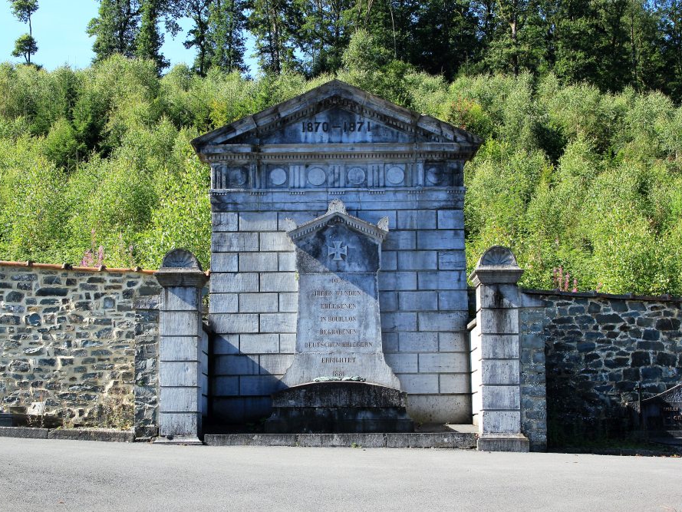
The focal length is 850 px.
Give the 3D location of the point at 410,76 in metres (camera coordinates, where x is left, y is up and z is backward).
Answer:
(-3.88, 9.98, -47.47)

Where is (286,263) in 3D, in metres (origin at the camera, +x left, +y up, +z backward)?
(0.85, -0.12, -13.26)

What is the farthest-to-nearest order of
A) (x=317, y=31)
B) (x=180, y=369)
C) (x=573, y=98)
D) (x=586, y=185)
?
(x=317, y=31), (x=573, y=98), (x=586, y=185), (x=180, y=369)

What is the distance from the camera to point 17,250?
23.8 meters

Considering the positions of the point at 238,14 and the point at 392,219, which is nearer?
the point at 392,219

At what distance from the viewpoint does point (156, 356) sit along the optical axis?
12.0 meters

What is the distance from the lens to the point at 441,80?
46.8 meters

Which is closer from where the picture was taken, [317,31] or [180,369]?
[180,369]

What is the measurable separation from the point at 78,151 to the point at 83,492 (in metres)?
34.2

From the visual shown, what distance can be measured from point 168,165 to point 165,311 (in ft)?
75.7

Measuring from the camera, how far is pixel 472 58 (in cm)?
5151

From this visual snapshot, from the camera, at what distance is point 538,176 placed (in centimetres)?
3532

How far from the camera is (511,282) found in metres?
12.1

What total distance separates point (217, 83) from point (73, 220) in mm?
20334

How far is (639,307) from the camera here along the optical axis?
1497cm

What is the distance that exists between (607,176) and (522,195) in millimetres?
3618

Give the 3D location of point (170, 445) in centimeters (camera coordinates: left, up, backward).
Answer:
(229, -255, -1143)

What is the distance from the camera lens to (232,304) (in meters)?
13.2

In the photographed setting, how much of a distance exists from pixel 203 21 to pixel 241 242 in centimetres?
4304

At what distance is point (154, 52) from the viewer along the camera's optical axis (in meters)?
52.9

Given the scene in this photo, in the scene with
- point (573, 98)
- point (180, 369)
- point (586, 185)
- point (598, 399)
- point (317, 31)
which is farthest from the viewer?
point (317, 31)

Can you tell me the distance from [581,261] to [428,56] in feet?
99.6

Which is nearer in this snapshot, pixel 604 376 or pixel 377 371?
pixel 377 371
